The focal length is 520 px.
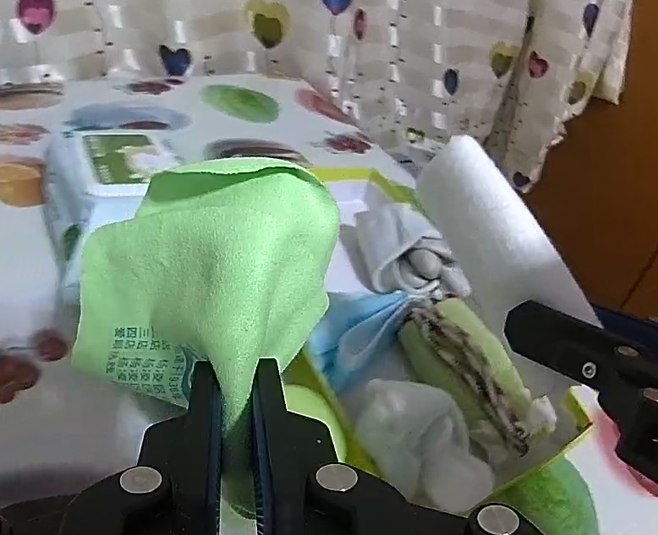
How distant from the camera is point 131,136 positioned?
0.335 m

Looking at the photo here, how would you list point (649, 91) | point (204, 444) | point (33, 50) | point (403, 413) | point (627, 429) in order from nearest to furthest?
point (204, 444) < point (627, 429) < point (403, 413) < point (33, 50) < point (649, 91)

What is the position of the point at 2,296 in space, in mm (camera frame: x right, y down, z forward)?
(-197, 20, 272)

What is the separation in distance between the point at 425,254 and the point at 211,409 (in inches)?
10.31

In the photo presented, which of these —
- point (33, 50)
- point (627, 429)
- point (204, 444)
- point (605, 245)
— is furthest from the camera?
point (605, 245)

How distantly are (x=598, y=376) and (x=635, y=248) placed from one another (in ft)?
3.064

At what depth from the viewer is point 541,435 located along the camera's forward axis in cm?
27.2

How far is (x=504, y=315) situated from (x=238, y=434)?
0.374 feet

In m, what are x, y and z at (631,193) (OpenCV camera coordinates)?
(0.606, -0.133, 0.902)

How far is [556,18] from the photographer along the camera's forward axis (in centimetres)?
80.7

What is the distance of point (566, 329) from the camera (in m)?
0.160

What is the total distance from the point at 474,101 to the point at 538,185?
0.880ft

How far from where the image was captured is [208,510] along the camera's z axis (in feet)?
0.242

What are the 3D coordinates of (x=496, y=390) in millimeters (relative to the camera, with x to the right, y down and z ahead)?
(96, 68, 277)

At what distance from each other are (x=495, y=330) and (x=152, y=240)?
12.8cm

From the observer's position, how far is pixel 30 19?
0.468 meters

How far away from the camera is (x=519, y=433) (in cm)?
26.3

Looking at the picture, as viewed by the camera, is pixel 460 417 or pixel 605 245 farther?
pixel 605 245

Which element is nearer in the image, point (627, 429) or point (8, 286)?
point (627, 429)

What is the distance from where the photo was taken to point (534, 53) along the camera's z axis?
873 mm

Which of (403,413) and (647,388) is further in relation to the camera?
(403,413)

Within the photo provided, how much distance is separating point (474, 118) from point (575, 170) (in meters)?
0.254

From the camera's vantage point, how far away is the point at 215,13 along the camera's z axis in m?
0.609
